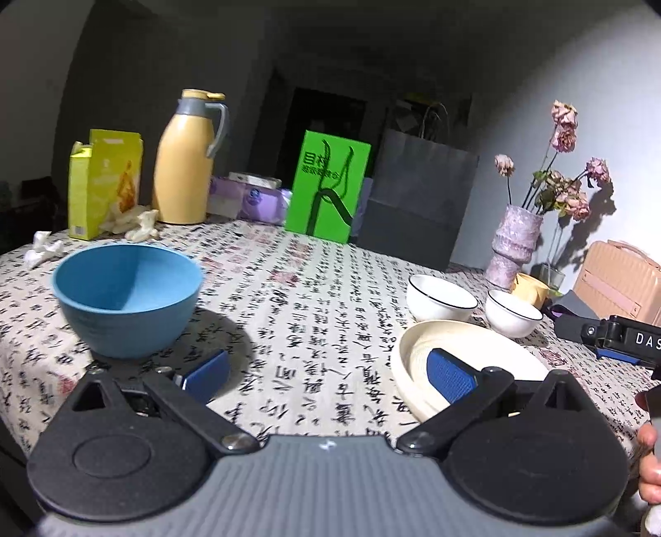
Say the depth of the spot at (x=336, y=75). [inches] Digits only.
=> 154.1
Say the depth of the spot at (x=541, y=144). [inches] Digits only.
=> 45.1
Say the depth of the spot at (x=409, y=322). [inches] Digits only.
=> 17.8
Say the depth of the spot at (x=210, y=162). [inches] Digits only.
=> 25.2
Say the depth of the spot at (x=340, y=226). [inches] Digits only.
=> 31.7
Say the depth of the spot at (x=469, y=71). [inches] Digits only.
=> 83.4
